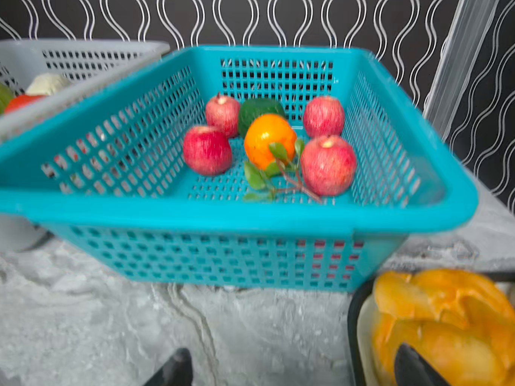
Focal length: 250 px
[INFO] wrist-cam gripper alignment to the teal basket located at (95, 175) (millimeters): 150 to the left, 28 up
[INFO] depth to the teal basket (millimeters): 193
